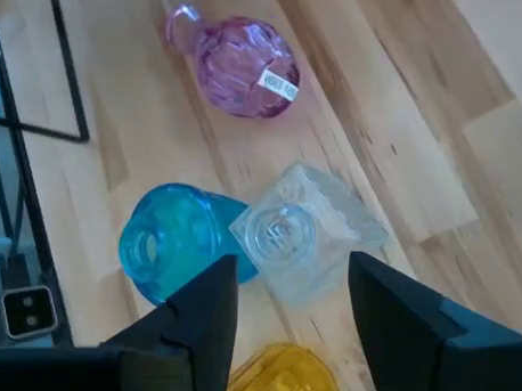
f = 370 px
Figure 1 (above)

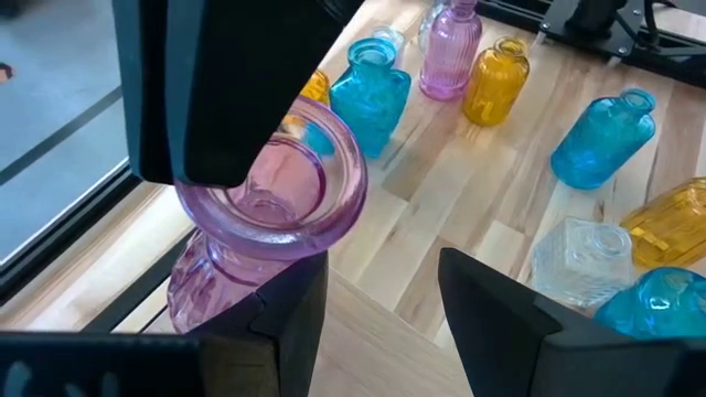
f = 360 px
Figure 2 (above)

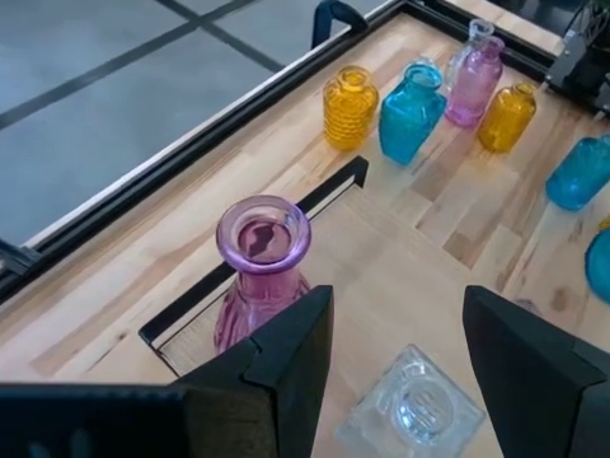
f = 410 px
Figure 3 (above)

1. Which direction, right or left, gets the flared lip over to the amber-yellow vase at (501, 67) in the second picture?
Right.
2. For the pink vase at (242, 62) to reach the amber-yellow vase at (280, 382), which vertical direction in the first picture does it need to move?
Down.
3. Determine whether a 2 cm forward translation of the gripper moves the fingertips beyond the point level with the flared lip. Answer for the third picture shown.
Nope.
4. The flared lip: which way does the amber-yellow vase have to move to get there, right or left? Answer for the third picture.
Left.
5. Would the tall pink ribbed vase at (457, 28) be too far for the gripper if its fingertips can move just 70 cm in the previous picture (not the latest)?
Nope.
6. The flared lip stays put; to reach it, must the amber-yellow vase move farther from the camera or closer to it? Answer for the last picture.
Closer.
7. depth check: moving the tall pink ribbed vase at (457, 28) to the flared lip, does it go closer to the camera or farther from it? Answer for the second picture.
Closer.
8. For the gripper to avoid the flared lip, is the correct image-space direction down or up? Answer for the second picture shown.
Down.
